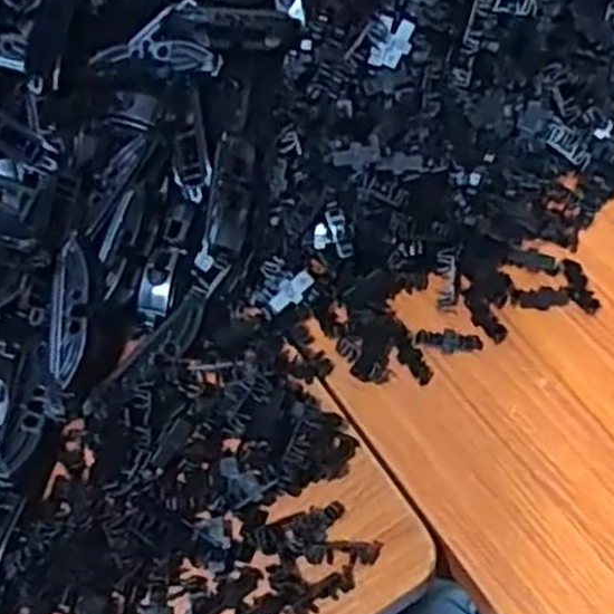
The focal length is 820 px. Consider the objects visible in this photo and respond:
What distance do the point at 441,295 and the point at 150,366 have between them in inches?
6.50

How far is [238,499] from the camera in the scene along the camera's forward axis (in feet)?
1.272

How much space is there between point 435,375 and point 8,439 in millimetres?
215

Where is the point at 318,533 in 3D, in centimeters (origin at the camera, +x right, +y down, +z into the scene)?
(0.6, 11.0, 38.8)

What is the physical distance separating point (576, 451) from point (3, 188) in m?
0.334

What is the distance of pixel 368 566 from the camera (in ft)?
1.241

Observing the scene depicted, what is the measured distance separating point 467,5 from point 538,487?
27.2cm

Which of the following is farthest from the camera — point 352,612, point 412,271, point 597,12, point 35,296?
point 597,12

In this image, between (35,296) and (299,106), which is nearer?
(35,296)

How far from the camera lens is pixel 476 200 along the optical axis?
0.460m

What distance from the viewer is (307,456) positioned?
15.59 inches

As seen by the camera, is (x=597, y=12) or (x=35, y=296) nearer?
(x=35, y=296)

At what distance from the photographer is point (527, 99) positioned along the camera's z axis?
48.4 centimetres

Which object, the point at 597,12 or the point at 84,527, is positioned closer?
the point at 84,527

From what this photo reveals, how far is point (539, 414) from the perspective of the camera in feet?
1.372

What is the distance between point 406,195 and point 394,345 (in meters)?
0.085

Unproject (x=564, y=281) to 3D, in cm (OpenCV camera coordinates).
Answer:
(14.5, -1.3, 45.6)

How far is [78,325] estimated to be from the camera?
399mm

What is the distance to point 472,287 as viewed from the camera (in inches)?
17.91

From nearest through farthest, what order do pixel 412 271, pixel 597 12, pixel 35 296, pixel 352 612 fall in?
pixel 352 612 < pixel 35 296 < pixel 412 271 < pixel 597 12

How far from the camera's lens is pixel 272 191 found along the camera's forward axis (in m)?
0.458

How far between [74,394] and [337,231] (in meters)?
0.158

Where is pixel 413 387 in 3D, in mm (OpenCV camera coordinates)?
(57, 44, 430)
